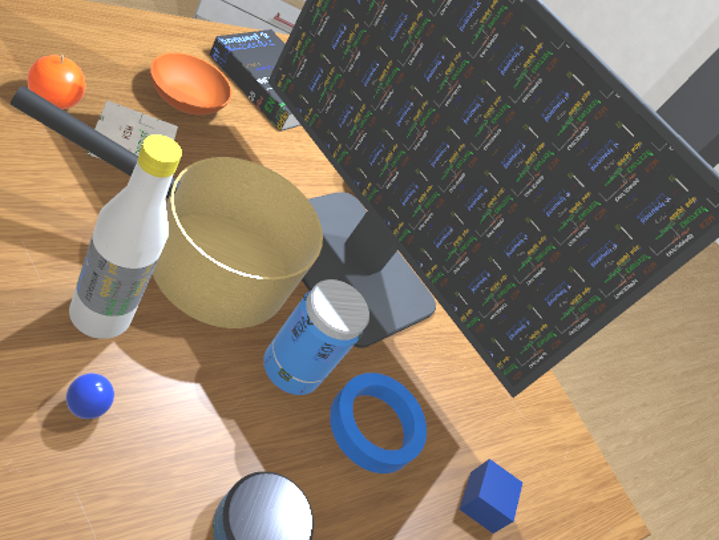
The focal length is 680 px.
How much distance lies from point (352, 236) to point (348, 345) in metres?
0.247

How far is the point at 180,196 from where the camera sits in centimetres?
75.4

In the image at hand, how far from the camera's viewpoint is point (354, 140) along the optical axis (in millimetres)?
823

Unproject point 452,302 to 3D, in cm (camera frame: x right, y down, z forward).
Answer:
(10.6, 3.7, 78.0)

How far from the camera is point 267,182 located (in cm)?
79.3

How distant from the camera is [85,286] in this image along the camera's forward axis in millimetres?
615

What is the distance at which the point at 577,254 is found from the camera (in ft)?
2.159

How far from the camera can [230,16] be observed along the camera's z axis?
2202 millimetres

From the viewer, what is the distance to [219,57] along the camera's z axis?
1.018m

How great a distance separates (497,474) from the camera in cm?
74.3

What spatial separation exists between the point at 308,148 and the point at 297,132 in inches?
1.32

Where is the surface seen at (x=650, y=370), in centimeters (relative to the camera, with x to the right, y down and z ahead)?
(107.0, 36.8, 252.0)

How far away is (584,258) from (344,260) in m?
0.323

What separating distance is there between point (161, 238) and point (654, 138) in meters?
0.431

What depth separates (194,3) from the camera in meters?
2.600

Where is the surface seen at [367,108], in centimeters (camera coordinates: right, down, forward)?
(0.9, -19.0, 79.6)

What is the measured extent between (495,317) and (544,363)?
0.233 ft
